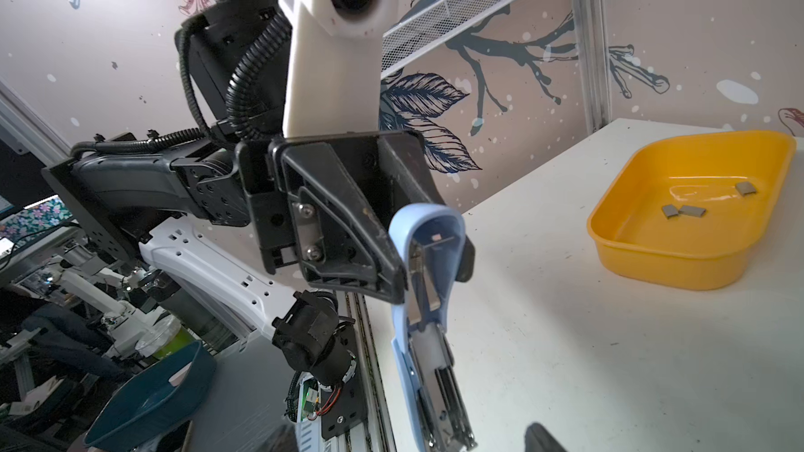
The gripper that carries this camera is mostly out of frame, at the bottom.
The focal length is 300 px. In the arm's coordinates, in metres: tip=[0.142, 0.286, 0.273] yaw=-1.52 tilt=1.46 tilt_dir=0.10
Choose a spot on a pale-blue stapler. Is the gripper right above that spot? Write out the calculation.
Pale-blue stapler: pixel (428, 327)
Spot straight below the gripper: below the image
Gap right in the image ~ 0.009 m
Gap up in the image ~ 0.043 m
Image right, in the arm's axes = (cos(yaw), sin(yaw)) = (cos(-1.52), sin(-1.52)) = (0.051, -0.999)
Image up, in the arm's axes = (-sin(yaw), cos(yaw)) = (0.999, 0.051)
Move = gap right * image right + gap up * image up = 0.009 * (0.051, -0.999) + 0.043 * (0.999, 0.051) = (0.043, -0.007) m
Target = tip + move = (0.142, 0.286) + (0.043, -0.007) = (0.185, 0.279) m
Length of the move = sqrt(0.043**2 + (-0.007)**2) = 0.044 m
Lined up (within 0.02 m)? 0.044 >= 0.02, so no
